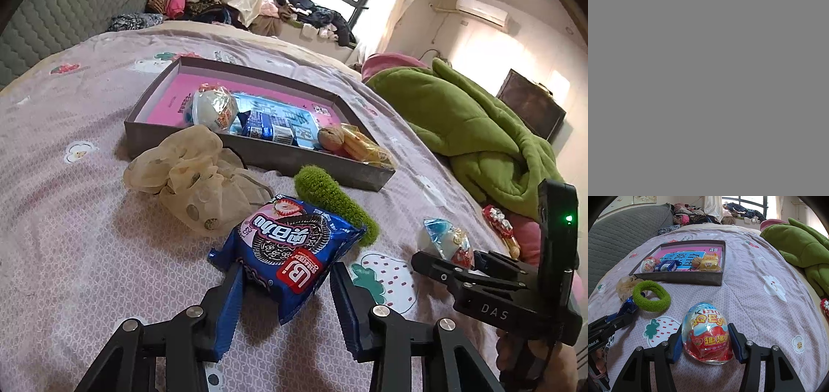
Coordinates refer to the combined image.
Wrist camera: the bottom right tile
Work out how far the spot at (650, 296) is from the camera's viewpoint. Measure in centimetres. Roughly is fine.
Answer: Approx. 18 cm
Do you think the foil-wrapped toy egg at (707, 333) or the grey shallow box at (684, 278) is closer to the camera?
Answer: The foil-wrapped toy egg
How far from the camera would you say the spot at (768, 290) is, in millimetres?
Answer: Approx. 177 mm
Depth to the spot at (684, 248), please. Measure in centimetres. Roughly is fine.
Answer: Approx. 33 cm
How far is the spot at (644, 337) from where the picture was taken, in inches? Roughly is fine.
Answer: Approx. 5 in
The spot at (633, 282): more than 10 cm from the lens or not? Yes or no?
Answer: Yes
